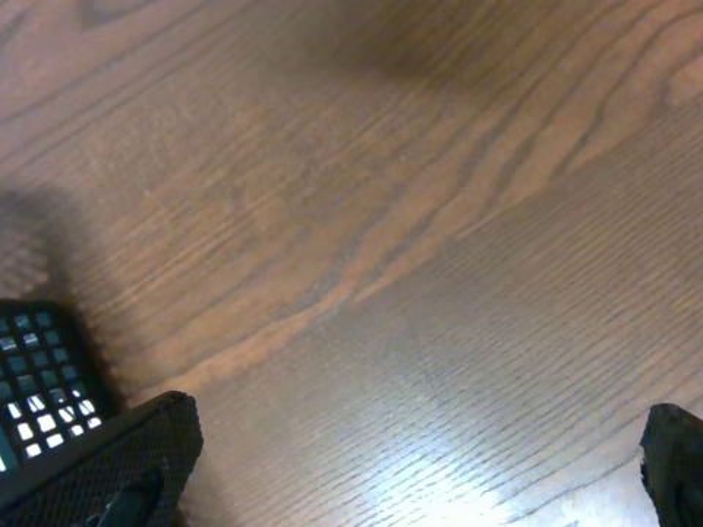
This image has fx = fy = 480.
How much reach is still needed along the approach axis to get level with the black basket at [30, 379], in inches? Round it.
5 in
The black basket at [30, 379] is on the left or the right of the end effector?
Left
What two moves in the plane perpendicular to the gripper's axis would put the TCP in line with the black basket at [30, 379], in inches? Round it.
8 in to the left and 4 in down
